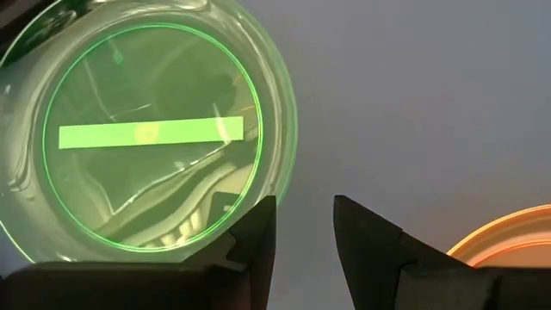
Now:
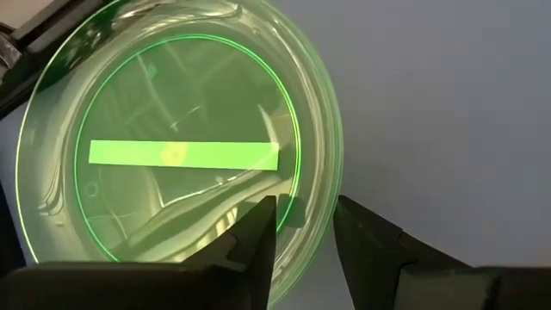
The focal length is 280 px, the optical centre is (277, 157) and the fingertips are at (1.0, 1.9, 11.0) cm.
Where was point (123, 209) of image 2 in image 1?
[100, 193]
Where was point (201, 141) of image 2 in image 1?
[170, 120]
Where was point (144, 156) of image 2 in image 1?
[115, 137]
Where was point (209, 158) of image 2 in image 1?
[181, 134]
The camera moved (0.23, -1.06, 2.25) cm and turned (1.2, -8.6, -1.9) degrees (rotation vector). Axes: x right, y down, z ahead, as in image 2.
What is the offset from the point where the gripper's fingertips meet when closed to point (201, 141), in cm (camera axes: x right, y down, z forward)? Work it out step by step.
In image 1: (170, 120)
Lens distortion: small
Without the rotation = (170, 120) rotated by (-1.2, 8.6, 1.9) degrees = (217, 125)
Parallax in x = 217 - 201 = 16 px
Pixels from centre = 217 - 277 = -60 px
Depth = (focal length * move right - pixels from centre * move ahead) / parallax = (280 * 0.23 - (-60) * 2.25) / 16 = (64.4 - (-135)) / 16 = 199.4 / 16 = 12.5 cm
Right of the camera = (x - centre x) * depth / focal length = (201 - 277) * 12.5 / 280 = -3.4 cm
Down from the camera = (y - centre y) * depth / focal length = (141 - 157) * 12.5 / 280 = -0.7 cm
From the fingertips = (right, down, depth) - fingertips = (-3.4, -0.7, 12.5) - (1.0, 1.9, 11.0) = (-4.4, -2.6, 1.5) cm
Would closing now pinch that exact spot? no
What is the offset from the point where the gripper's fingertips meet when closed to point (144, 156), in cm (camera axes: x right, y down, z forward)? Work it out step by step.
In image 1: (115, 137)
Lens distortion: small
Without the rotation = (115, 137) rotated by (-1.2, 8.6, 1.9) degrees = (168, 140)
Parallax in x = 168 - 144 = 24 px
Pixels from centre = 168 - 277 = -109 px
Depth = (focal length * move right - pixels from centre * move ahead) / parallax = (280 * 0.23 - (-109) * 2.25) / 24 = (64.4 - (-245.25)) / 24 = 309.65 / 24 = 12.9 cm
Right of the camera = (x - centre x) * depth / focal length = (144 - 277) * 12.9 / 280 = -6.1 cm
Down from the camera = (y - centre y) * depth / focal length = (156 - 157) * 12.9 / 280 = 0.0 cm
From the fingertips = (right, down, depth) - fingertips = (-6.1, 0.0, 12.9) - (1.0, 1.9, 11.0) = (-7.1, -1.9, 1.9) cm
Would closing now pinch that exact spot? no
